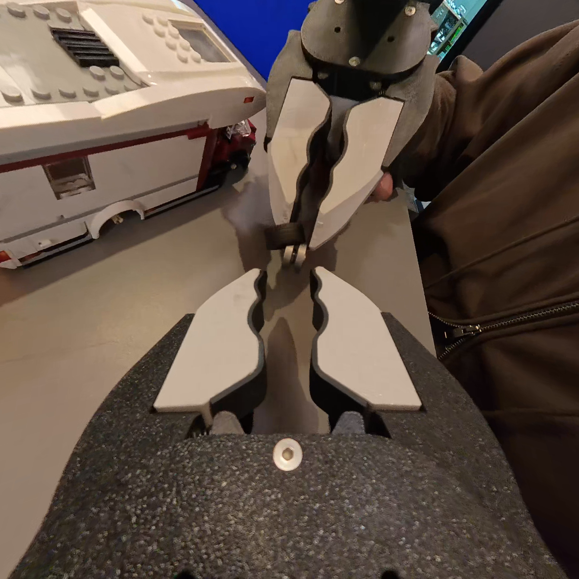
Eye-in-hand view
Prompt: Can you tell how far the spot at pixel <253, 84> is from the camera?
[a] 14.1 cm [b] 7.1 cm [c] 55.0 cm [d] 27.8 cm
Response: a

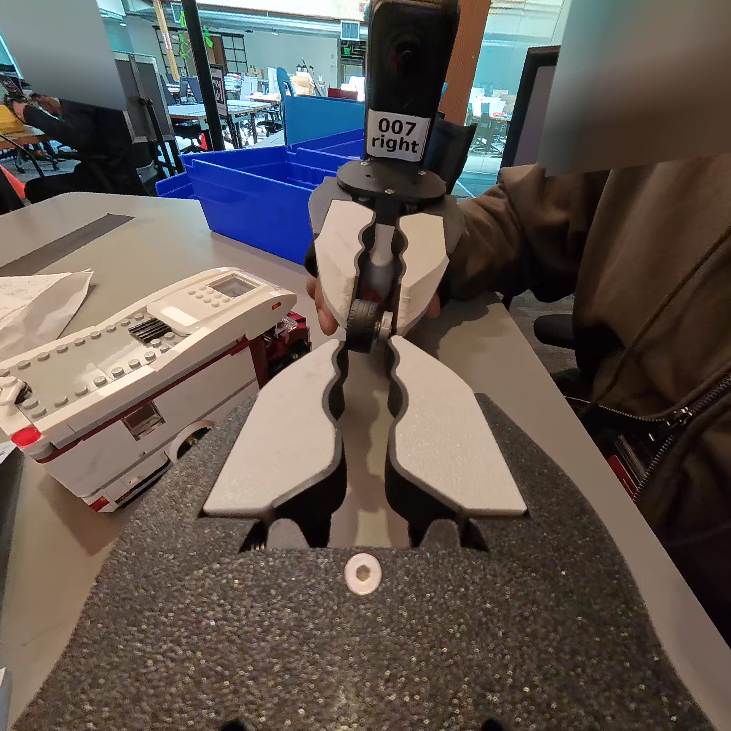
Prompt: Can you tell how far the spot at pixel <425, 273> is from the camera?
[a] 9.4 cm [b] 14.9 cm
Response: b

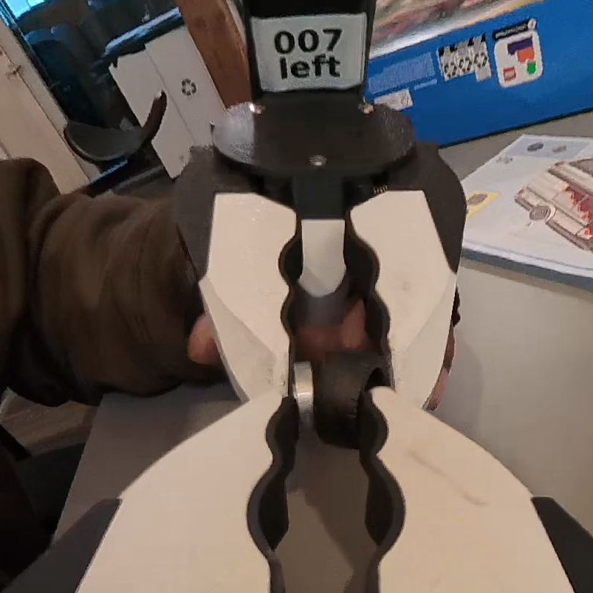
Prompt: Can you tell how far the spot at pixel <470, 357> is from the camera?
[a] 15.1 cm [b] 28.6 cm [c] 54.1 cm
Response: b

